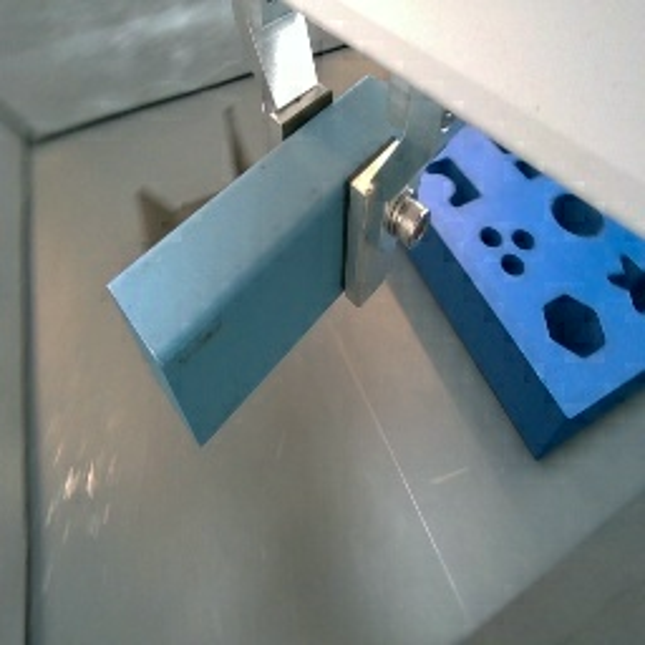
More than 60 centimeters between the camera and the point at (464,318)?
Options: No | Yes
No
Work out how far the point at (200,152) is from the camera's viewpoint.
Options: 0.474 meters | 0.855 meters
0.474 meters
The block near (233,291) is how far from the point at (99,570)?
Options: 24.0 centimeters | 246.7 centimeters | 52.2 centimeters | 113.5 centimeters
24.0 centimeters
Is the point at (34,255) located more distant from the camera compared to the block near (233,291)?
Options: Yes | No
Yes
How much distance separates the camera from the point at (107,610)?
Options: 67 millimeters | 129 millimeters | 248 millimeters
248 millimeters
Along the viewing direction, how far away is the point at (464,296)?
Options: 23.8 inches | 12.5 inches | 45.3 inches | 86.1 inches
12.5 inches
